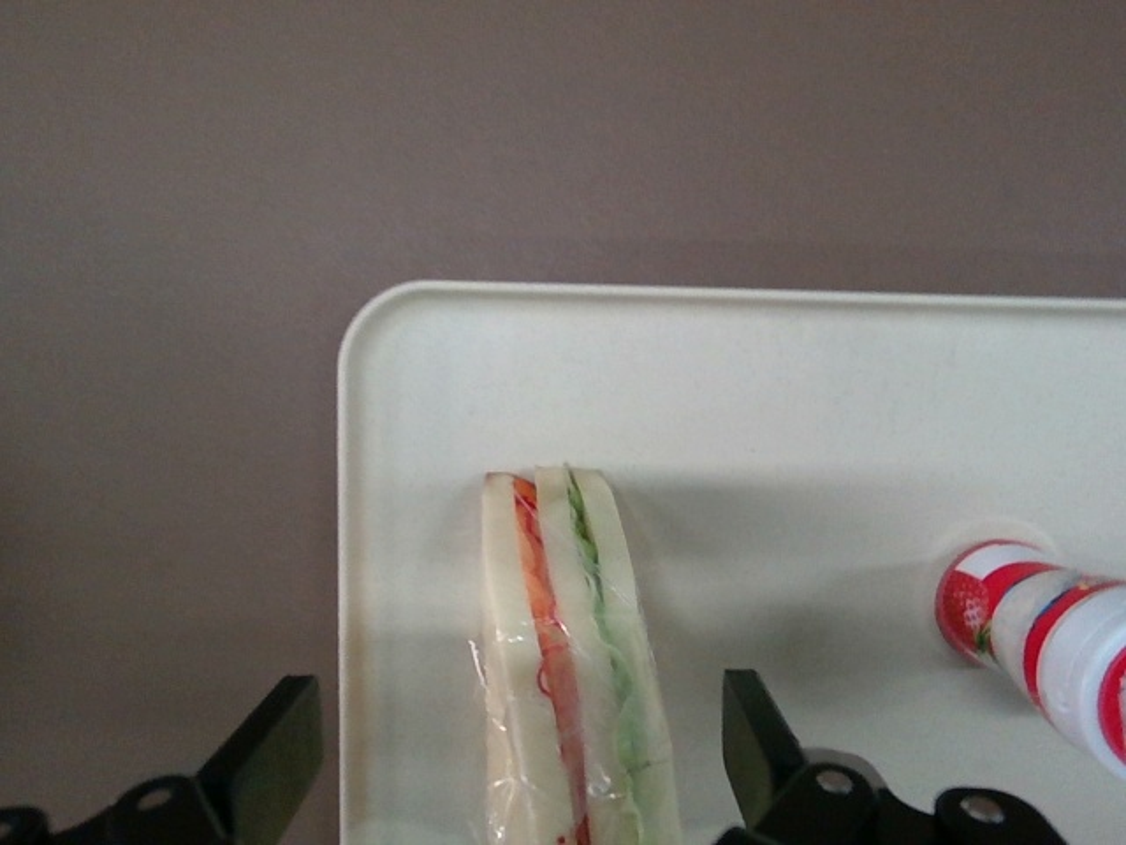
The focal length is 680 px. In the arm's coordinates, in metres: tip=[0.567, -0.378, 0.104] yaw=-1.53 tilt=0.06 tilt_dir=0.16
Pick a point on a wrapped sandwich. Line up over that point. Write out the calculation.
Wrapped sandwich: pixel (572, 668)
Spot straight below the gripper: (524, 612)
Error right in the picture ≈ 0.013 m
Error up in the picture ≈ -0.012 m
Picture right, in the arm's axes = (cos(yaw), sin(yaw)) = (cos(-1.53), sin(-1.53)) = (0.041, -0.999)
Picture up, in the arm's axes = (-sin(yaw), cos(yaw)) = (0.999, 0.041)
Move = error right × picture right + error up × picture up = 0.013 × (0.041, -0.999) + (-0.012) × (0.999, 0.041) = (-0.011, -0.013) m
Goal = tip + move = (0.567, -0.378) + (-0.011, -0.013) = (0.556, -0.391) m
Length of the move = √((-0.011)² + (-0.013)²) = 0.017 m
Already lined up (within 0.02 m)? 0.017 < 0.02, so yes
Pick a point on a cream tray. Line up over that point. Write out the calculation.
Cream tray: pixel (790, 407)
Spot straight below the gripper: (524, 612)
Error right in the picture ≈ 0.097 m
Error up in the picture ≈ 0.050 m
Picture right, in the arm's axes = (cos(yaw), sin(yaw)) = (cos(-1.53), sin(-1.53)) = (0.041, -0.999)
Picture up, in the arm's axes = (-sin(yaw), cos(yaw)) = (0.999, 0.041)
Move = error right × picture right + error up × picture up = 0.097 × (0.041, -0.999) + 0.050 × (0.999, 0.041) = (0.054, -0.095) m
Goal = tip + move = (0.567, -0.378) + (0.054, -0.095) = (0.621, -0.473) m
Length of the move = √(0.054² + (-0.095)²) = 0.109 m
Already lined up (within 0.02 m)? 0.109 ≥ 0.02, so no
